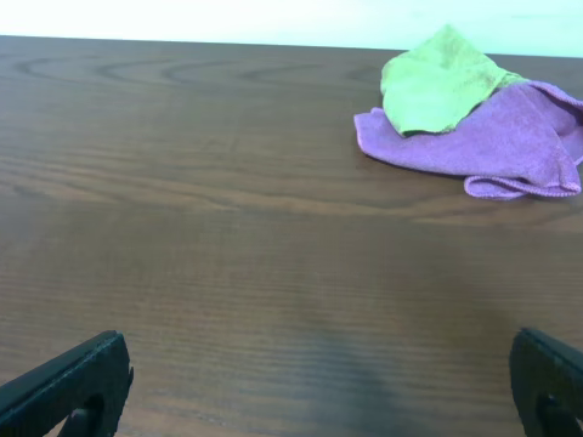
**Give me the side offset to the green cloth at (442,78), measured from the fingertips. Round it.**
The side offset from the fingertips to the green cloth at (442,78) works out to 5 inches to the right.

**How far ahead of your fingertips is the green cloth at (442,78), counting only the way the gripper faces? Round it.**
Along where the gripper points, the separation between its tips and the green cloth at (442,78) is 15 inches.

